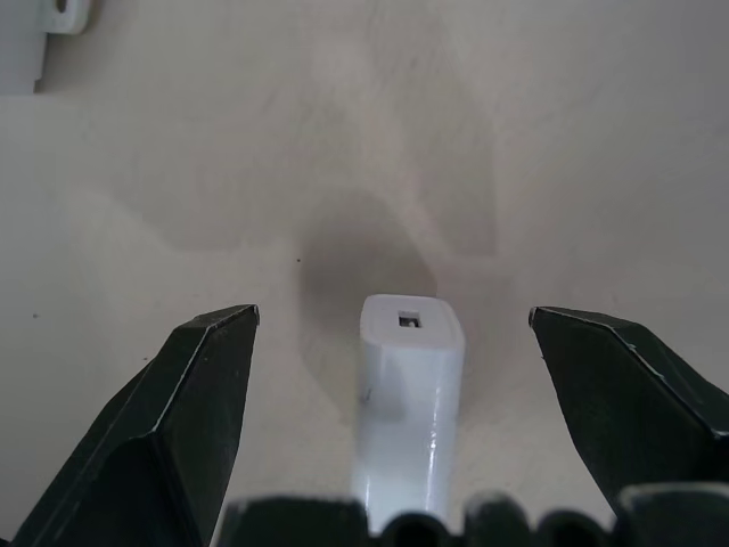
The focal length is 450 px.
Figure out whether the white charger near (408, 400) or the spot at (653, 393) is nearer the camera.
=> the spot at (653, 393)
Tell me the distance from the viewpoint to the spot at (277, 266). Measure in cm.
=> 12.6 cm
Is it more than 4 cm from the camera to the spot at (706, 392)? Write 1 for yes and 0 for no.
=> 1
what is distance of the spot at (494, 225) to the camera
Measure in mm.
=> 119 mm
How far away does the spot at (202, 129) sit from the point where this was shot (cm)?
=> 11.9 cm
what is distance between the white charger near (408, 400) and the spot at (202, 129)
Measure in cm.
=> 8.7 cm
